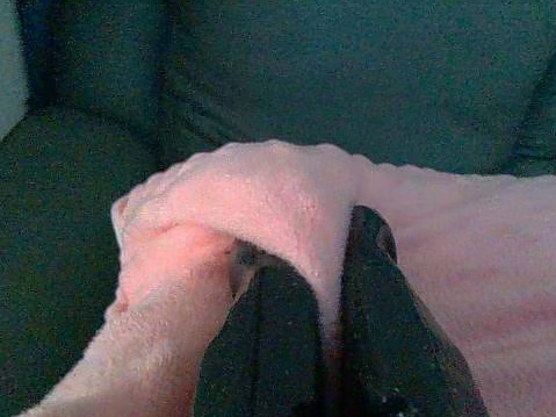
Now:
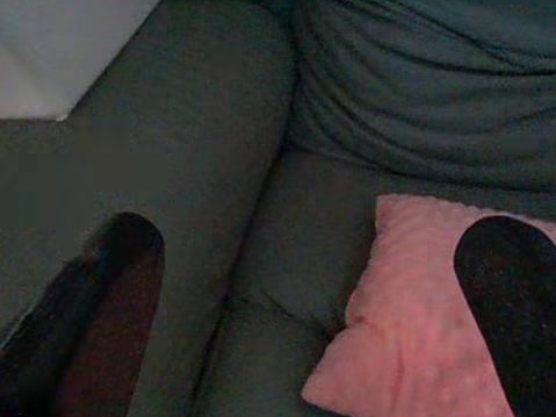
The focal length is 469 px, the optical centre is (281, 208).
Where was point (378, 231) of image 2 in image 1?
hidden
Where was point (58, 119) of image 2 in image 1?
out of view
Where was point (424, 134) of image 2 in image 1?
hidden
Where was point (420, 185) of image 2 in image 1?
hidden
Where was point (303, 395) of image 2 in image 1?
out of view
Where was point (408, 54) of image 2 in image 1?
hidden
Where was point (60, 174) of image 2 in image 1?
out of view
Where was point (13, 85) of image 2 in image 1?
out of view
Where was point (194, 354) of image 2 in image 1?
out of view
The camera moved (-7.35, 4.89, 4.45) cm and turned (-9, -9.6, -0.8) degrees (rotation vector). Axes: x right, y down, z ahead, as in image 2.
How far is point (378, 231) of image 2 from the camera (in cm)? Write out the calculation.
In image 1: hidden, so can't triangulate
Depth by eye ~ 44.9 cm
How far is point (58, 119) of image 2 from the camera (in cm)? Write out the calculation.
In image 1: out of view, so can't triangulate
Depth by eye ~ 37.8 cm
